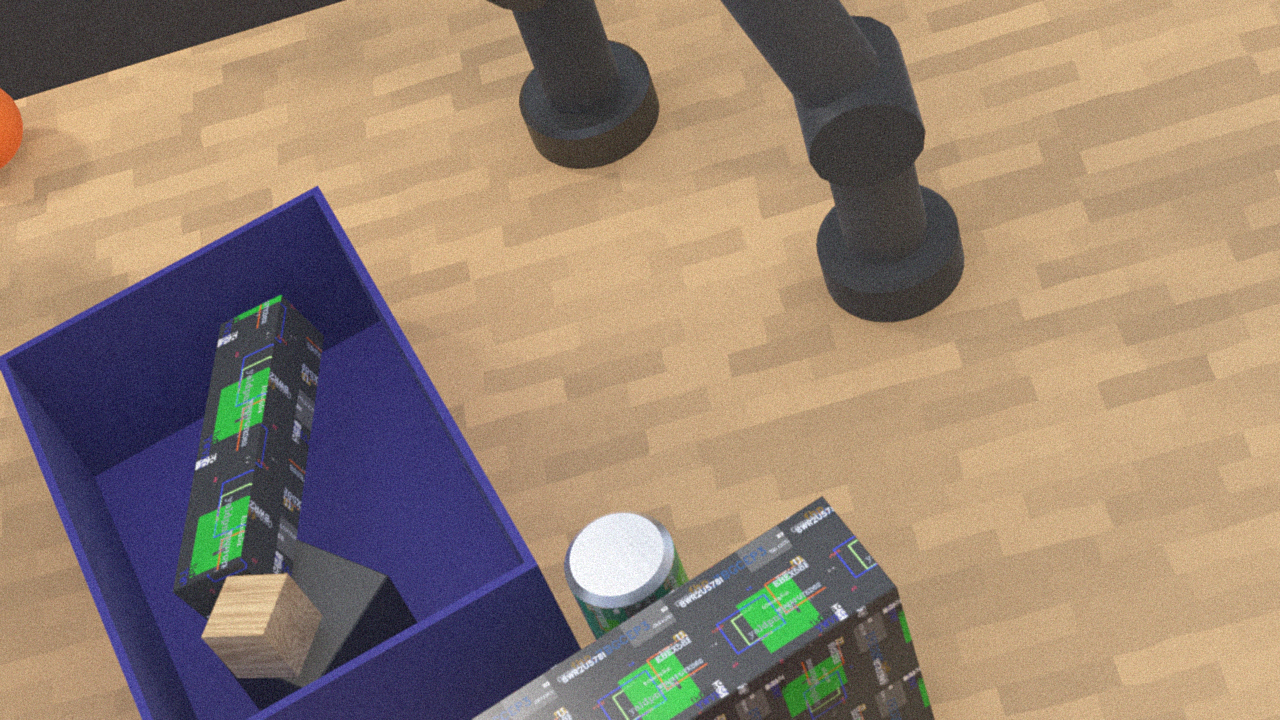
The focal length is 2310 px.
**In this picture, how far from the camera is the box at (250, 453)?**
3.9 feet

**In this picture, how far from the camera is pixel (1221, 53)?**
4.4 feet

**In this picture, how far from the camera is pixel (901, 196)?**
4.0 feet

